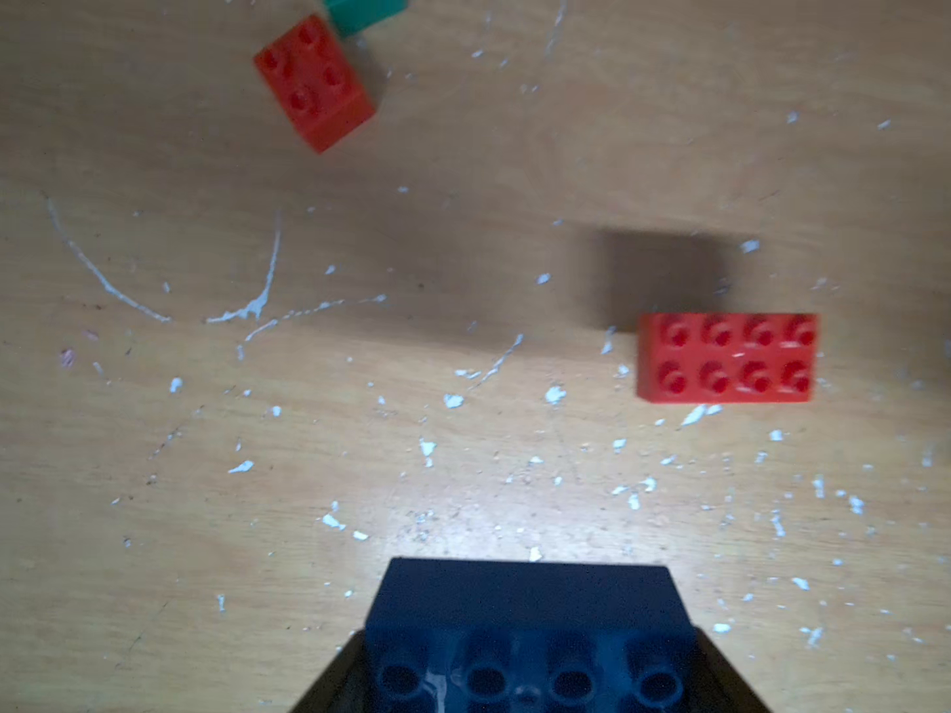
[request] In the actual world, the small red brick seen at (x=313, y=79) is how far from the long red brick seen at (x=729, y=359)? Measure in inches. Digits only.
[reply] 7
